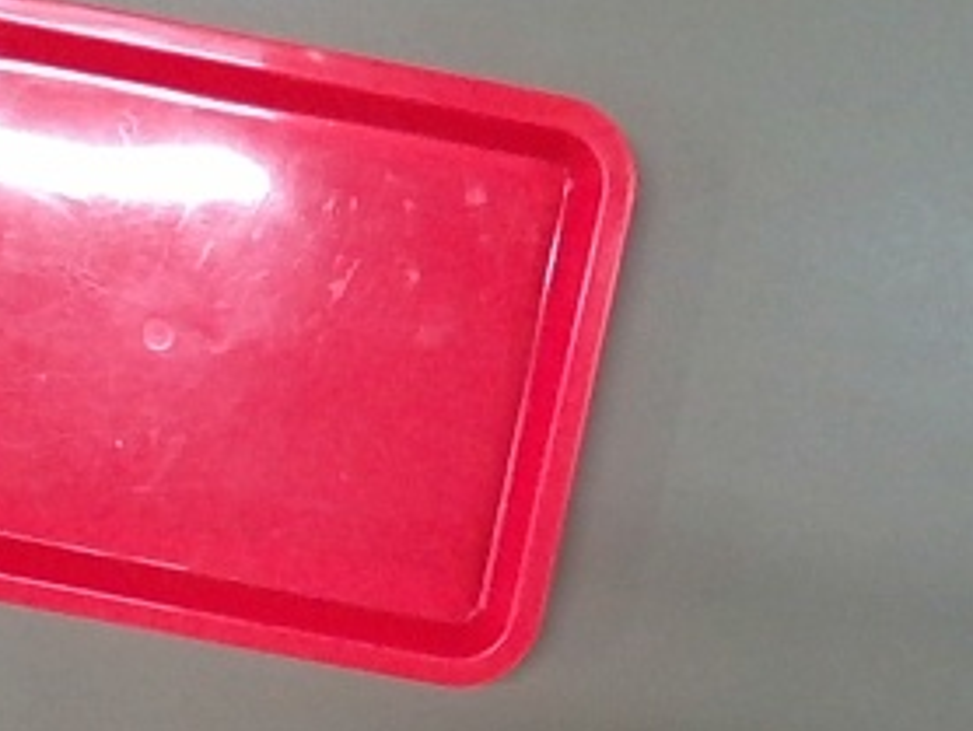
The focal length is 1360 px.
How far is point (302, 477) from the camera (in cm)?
63.9
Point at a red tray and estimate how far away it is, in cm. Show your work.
Location: (222, 327)
Endpoints: (161, 627), (270, 43)
Size in the image = sqrt((270 - 161)^2 + (627 - 43)^2) = 594 px
Real size ≈ 26.2 cm
Distance from the camera = focal length * real size / size in the image = 1360 * 26.2 / 594 = 60.0 cm
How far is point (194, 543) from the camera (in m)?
0.646
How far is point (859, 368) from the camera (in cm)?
62.7
